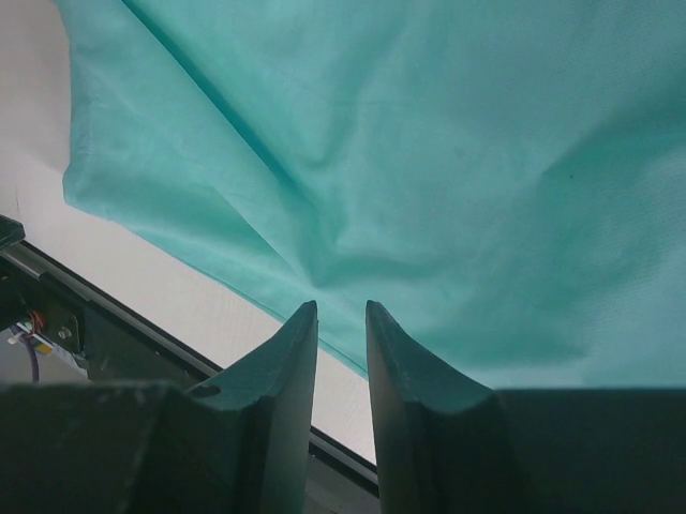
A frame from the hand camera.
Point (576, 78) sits 18 cm from the camera.
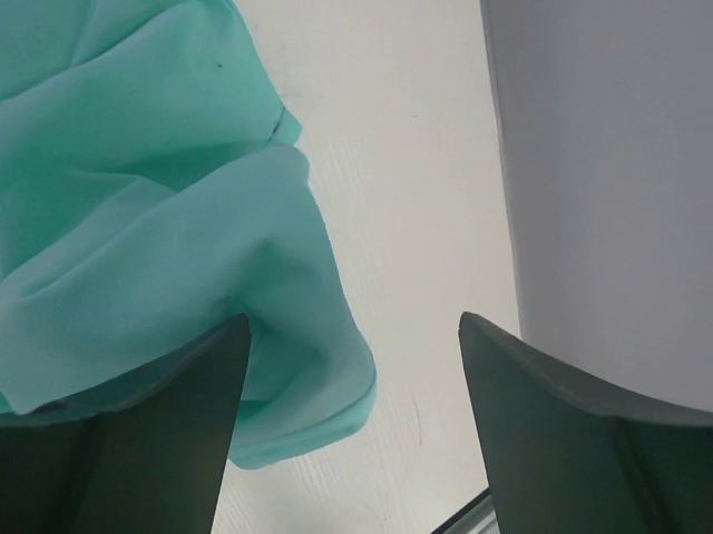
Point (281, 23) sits 25 cm from the camera.
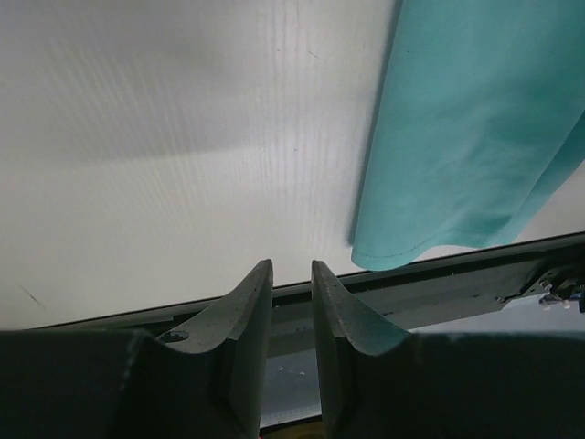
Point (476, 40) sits 17 cm from the camera.
